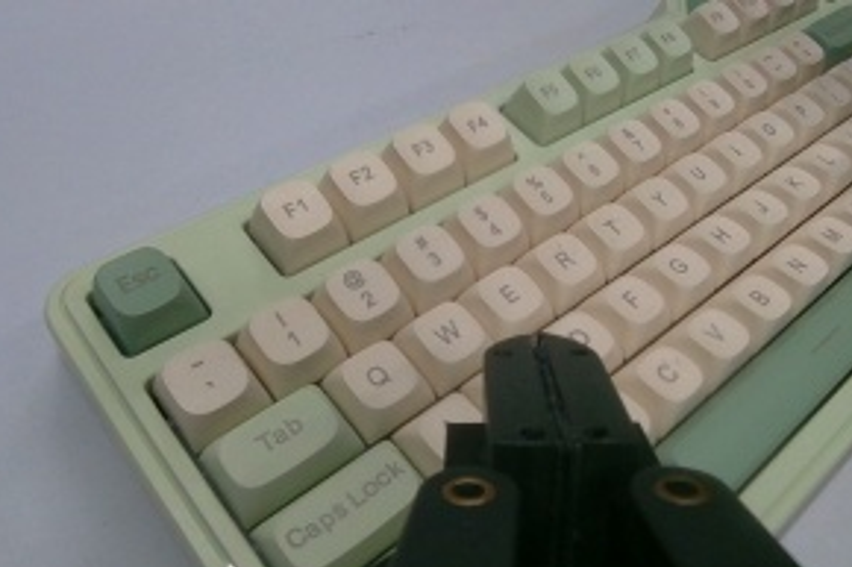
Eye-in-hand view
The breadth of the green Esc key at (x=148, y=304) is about 0.019 meters.
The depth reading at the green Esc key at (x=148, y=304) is 0.131 meters.
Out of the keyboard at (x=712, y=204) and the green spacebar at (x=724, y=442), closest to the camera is the green spacebar.
